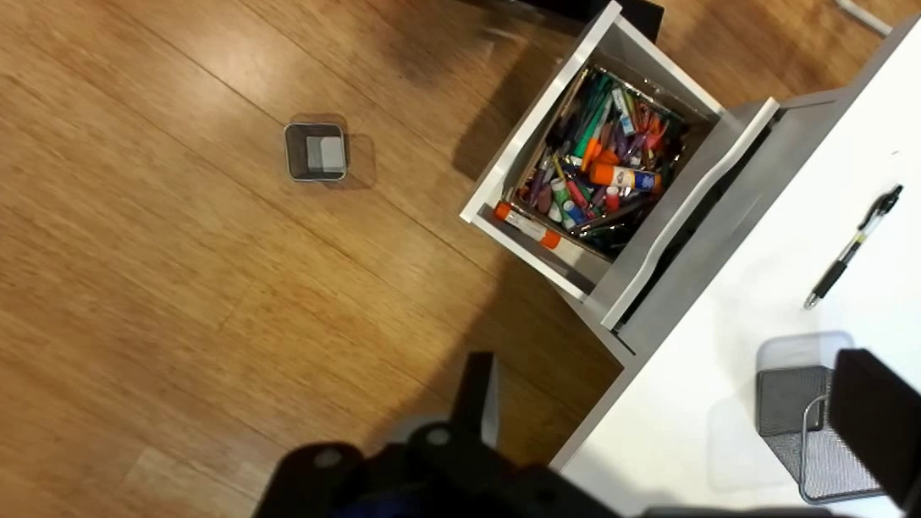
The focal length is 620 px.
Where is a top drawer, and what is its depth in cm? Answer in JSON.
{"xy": [614, 41], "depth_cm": 80.9}
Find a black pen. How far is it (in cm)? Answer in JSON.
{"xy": [885, 201], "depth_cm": 58.1}
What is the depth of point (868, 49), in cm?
128.4
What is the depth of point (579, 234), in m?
0.876
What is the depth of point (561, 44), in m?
1.185
